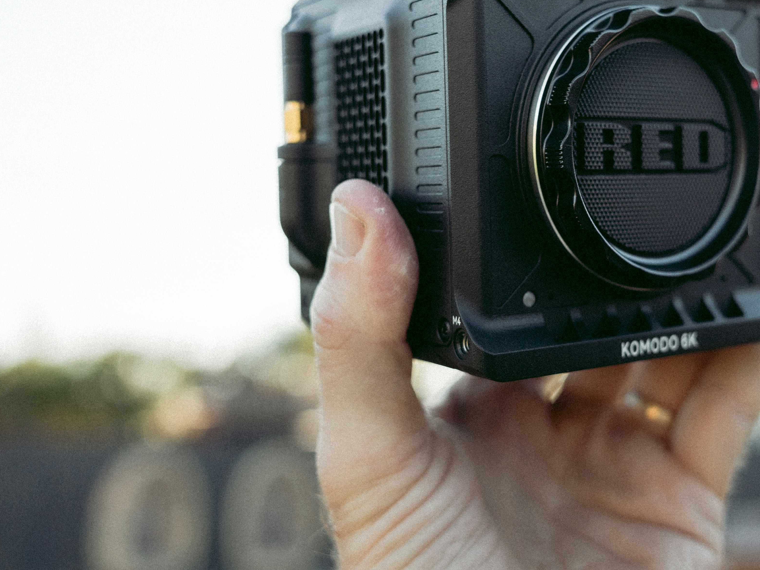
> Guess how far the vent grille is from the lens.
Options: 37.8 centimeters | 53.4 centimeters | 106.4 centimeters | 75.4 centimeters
37.8 centimeters
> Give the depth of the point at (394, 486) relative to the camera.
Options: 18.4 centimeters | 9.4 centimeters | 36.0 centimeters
36.0 centimeters
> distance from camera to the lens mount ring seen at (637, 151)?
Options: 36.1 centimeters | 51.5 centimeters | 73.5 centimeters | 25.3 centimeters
36.1 centimeters
